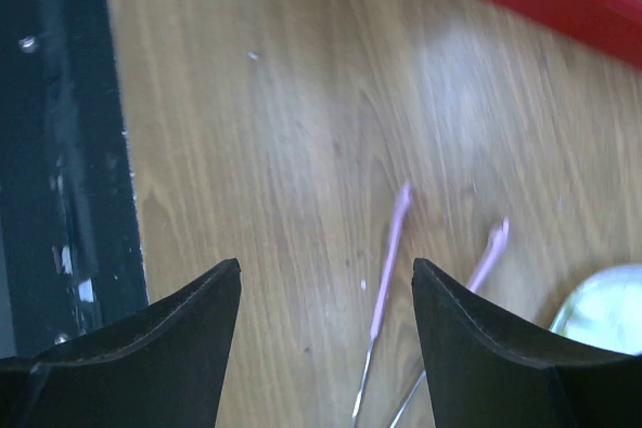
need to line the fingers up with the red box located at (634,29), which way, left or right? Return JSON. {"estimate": "right"}
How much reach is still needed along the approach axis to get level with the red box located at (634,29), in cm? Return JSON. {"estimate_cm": 13.2}
